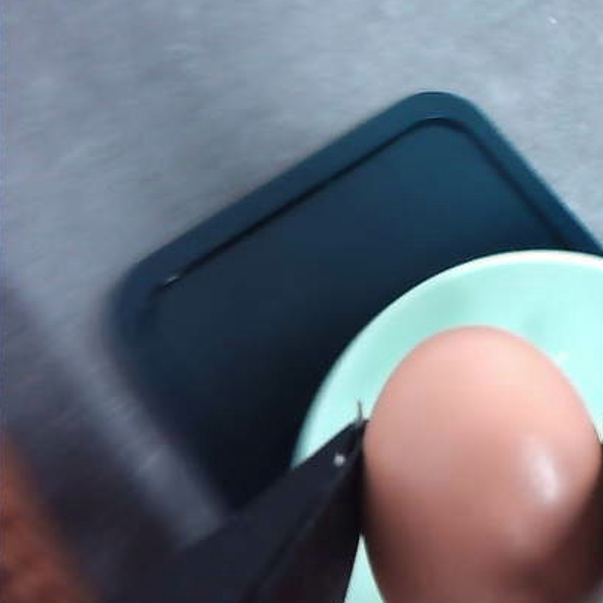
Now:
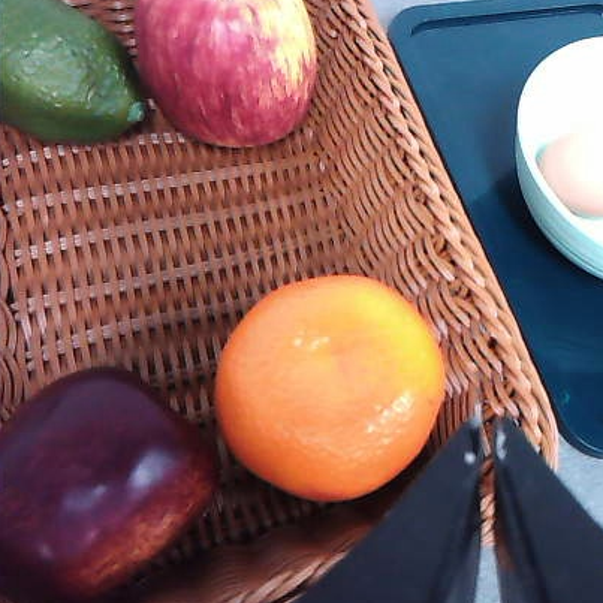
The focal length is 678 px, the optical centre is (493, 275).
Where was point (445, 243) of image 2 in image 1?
out of view
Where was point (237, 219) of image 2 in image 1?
out of view
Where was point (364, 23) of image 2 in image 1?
out of view
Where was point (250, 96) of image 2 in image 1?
out of view
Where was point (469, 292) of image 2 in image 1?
out of view
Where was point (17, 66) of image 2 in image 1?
out of view
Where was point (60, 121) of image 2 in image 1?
out of view
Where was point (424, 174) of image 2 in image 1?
out of view
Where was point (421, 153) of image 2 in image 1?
out of view
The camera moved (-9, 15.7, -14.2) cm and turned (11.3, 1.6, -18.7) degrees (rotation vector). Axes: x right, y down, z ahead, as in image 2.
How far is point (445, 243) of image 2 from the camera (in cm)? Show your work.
Match in image 1: out of view, so can't triangulate
Estimated depth ~ 26.6 cm
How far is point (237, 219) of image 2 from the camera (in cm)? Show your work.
Match in image 1: out of view, so can't triangulate
Estimated depth ~ 29.8 cm
